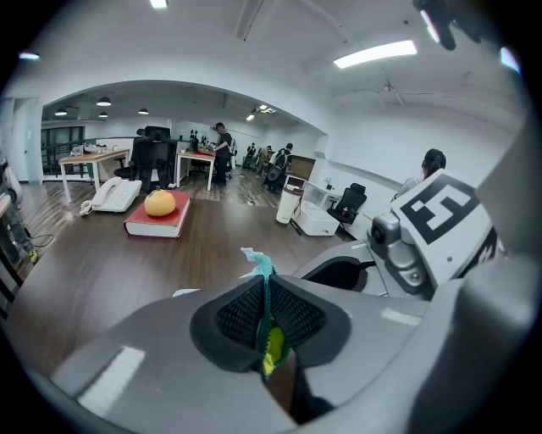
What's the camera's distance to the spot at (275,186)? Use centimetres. 397.7cm
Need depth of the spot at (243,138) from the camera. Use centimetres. 519.8cm
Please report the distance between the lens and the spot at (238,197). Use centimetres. 281.9cm
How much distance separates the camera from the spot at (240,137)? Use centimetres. 514.3cm
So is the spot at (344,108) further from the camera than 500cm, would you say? no
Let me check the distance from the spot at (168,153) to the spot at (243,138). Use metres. 4.675m
